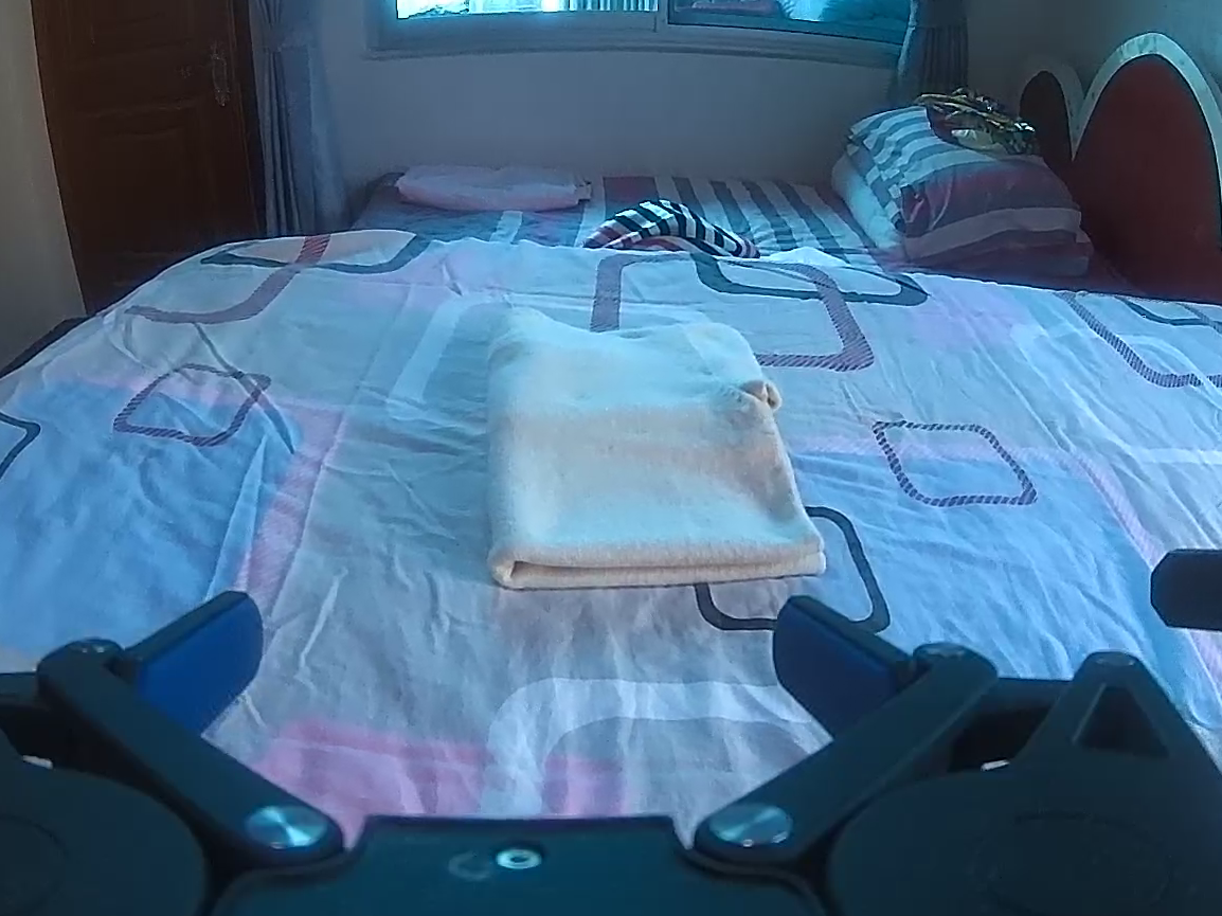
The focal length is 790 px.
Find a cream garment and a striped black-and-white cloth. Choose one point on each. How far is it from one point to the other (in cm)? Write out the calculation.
Cream garment: pixel (636, 454), depth ≈ 47.2 cm
Striped black-and-white cloth: pixel (674, 223), depth ≈ 130.7 cm
Offset across the image ≈ 39.7 cm
Depth offset = 130.7 − 47.2 = 83.5 cm
Straight-line distance = √(offset across the image² + depth offset²) = √(39.7² + 83.5²) = 92.5 cm
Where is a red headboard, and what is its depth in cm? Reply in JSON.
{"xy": [1176, 163], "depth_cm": 125.3}
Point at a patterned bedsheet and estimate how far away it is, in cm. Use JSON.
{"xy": [138, 501], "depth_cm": 46.6}
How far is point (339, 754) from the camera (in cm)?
31.7
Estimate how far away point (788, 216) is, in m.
1.924
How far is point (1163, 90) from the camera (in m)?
1.254
